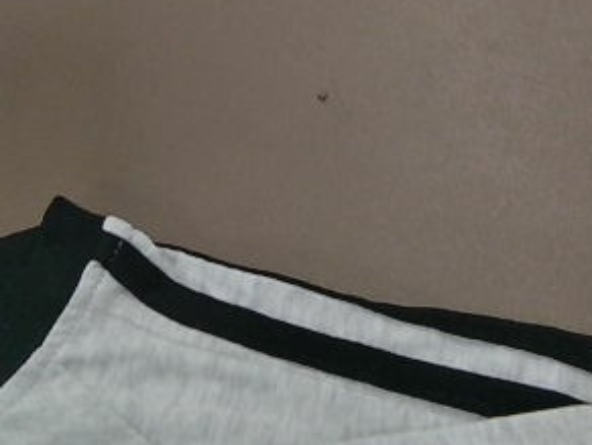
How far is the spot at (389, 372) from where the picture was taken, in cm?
28.1 cm
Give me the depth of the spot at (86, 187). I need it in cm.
31.6 cm
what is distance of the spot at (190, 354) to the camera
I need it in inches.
11.3 in
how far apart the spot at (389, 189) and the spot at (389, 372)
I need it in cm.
6.1 cm
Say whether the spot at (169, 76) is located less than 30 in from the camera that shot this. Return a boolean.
True
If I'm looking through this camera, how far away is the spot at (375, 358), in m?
0.282 m
